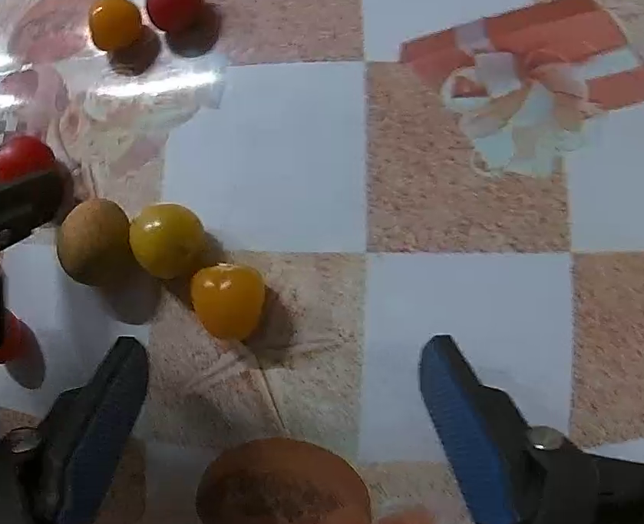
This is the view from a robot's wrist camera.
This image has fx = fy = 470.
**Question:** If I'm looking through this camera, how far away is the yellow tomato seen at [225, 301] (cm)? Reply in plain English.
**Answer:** It's 12.3 cm away.

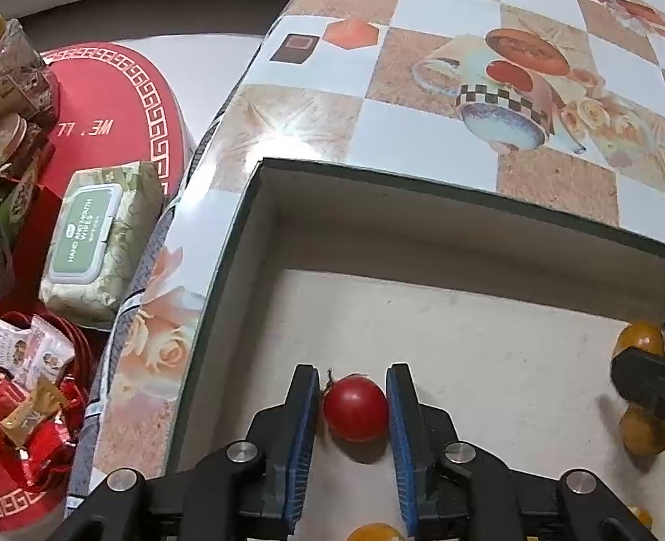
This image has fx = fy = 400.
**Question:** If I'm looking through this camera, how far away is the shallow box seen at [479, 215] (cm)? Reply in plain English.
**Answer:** It's 12.5 cm away.

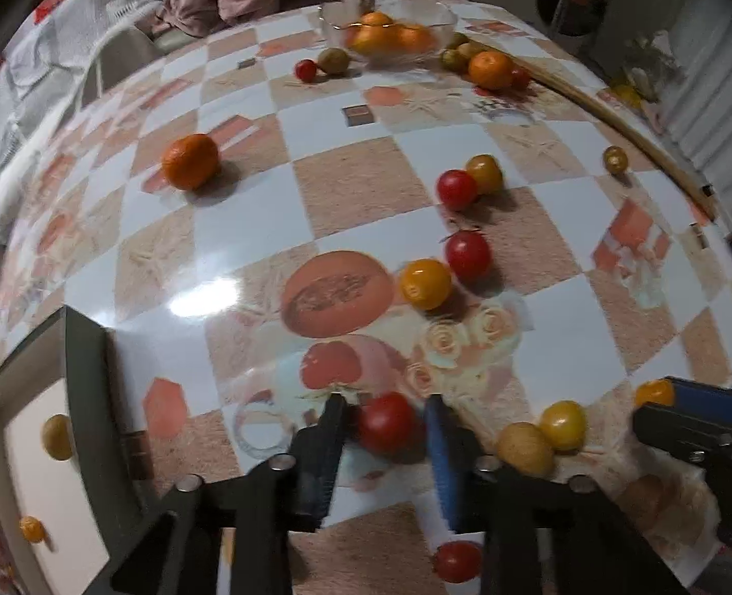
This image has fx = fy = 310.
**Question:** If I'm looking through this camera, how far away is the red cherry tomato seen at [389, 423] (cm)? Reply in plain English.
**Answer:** It's 10.8 cm away.

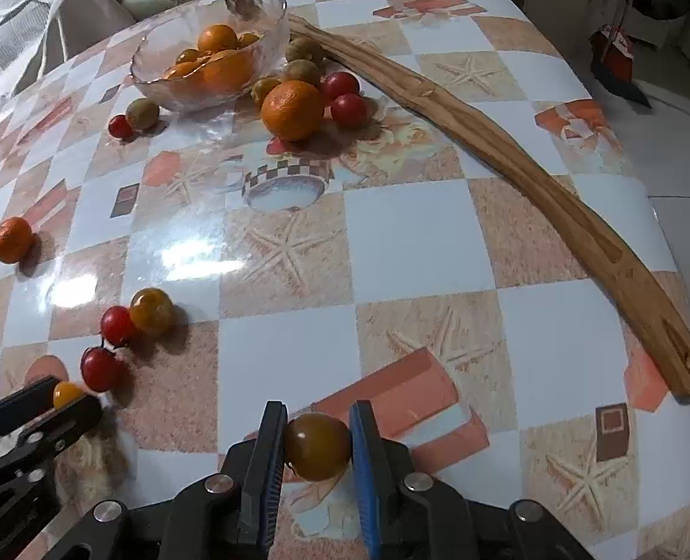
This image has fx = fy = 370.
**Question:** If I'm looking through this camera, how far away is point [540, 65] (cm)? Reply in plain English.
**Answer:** It's 22.0 cm away.

